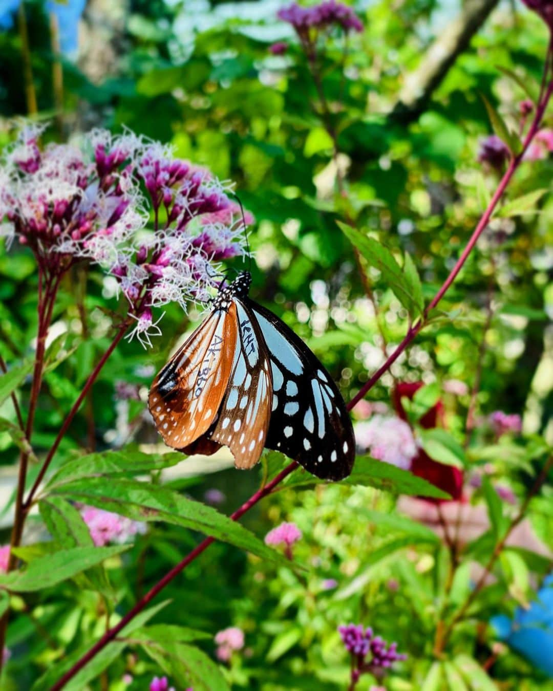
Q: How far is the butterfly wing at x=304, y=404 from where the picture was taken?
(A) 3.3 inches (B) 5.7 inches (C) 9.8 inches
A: C
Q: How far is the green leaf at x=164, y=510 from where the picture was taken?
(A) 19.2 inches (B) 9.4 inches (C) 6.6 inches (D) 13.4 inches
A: B
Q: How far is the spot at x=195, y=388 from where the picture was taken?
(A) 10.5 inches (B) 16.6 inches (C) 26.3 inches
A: A
